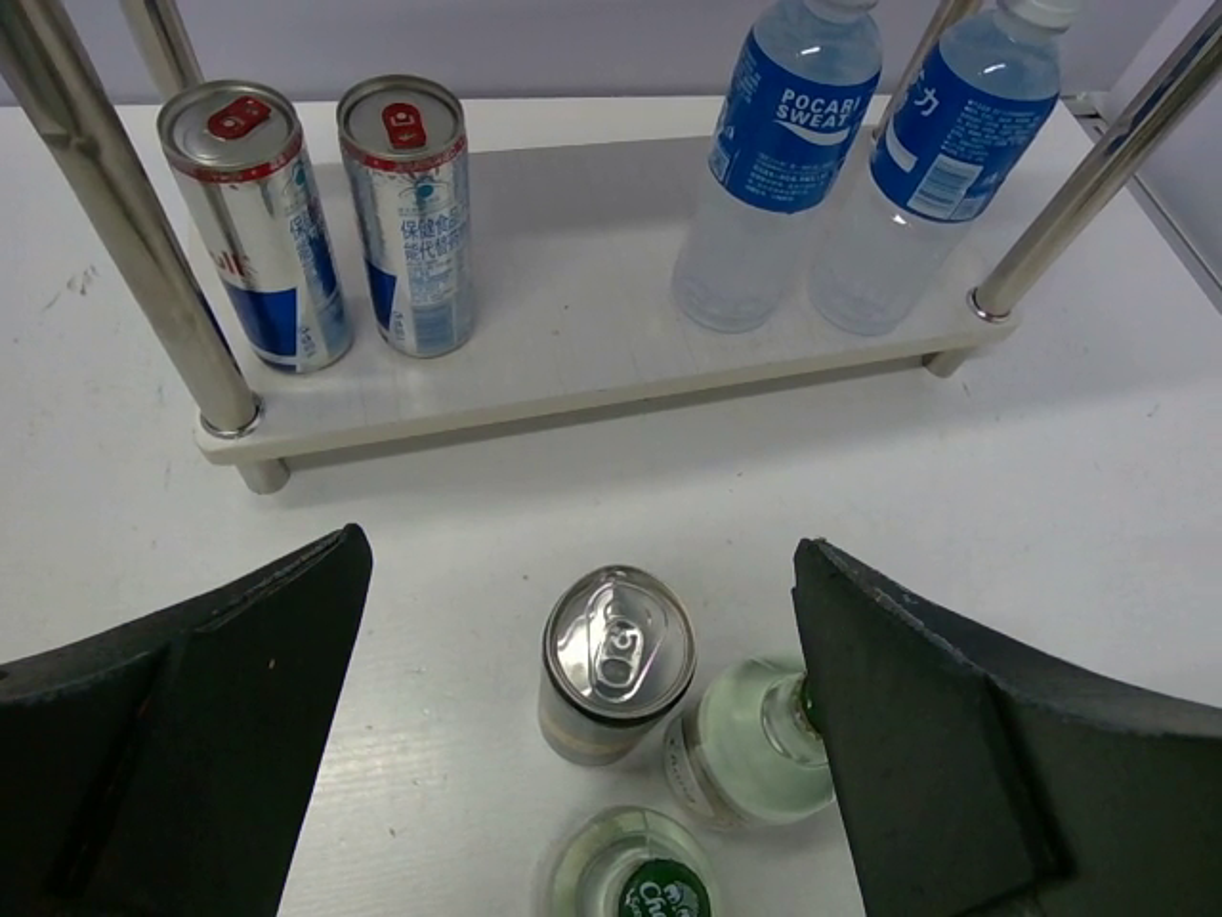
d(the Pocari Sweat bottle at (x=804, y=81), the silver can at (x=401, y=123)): 166 millimeters
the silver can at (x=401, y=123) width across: 48 millimeters
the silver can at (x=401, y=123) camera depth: 299 millimeters
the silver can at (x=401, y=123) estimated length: 135 millimeters
